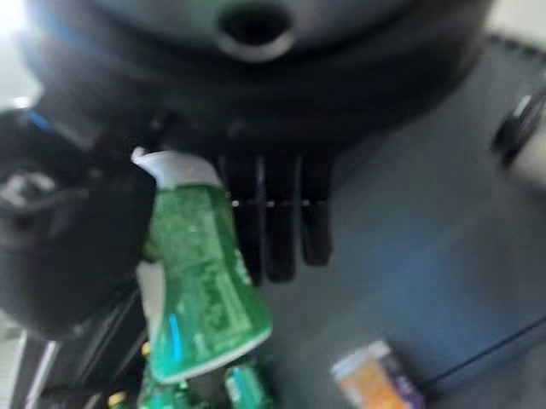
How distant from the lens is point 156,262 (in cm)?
6.7

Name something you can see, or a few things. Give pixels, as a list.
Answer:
- green tube [201, 280]

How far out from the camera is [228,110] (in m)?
0.07

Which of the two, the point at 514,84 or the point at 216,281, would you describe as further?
the point at 514,84

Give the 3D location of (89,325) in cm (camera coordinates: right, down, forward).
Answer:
(-4.4, 2.7, 6.1)

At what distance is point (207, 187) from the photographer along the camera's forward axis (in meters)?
0.07

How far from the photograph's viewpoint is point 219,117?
0.220 ft

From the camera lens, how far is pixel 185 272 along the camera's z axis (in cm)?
6.7

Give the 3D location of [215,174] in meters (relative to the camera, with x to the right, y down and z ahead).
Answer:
(-0.018, -0.012, 0.080)

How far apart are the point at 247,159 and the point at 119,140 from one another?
41 millimetres

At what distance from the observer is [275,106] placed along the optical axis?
6.7cm

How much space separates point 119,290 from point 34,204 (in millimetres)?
29

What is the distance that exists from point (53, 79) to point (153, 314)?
64 mm

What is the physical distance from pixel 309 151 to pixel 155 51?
0.06m

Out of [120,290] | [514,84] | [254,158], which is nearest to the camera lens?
[120,290]

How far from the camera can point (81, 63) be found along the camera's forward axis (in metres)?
0.05

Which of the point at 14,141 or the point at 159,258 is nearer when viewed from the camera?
the point at 14,141

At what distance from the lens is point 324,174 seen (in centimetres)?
10.1
